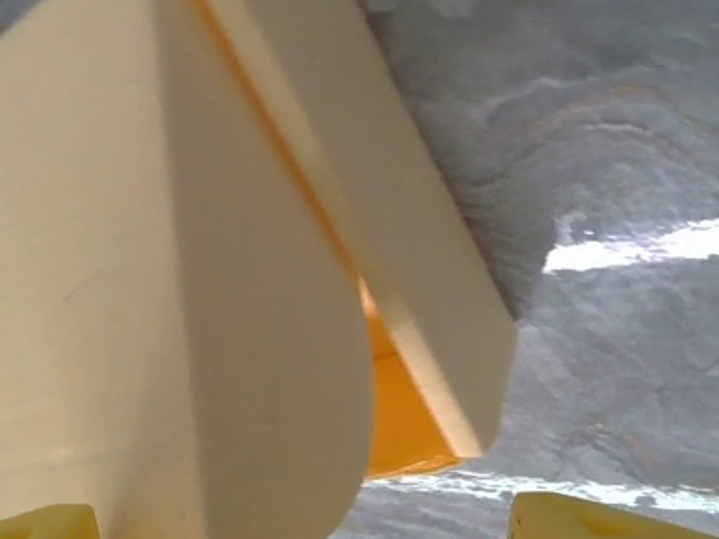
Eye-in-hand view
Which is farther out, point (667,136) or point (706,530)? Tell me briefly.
That's point (706,530).
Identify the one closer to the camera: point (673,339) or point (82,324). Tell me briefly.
Point (82,324) is closer.
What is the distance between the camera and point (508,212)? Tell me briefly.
The camera is 15.2 centimeters from point (508,212).
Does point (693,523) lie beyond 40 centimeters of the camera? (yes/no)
no
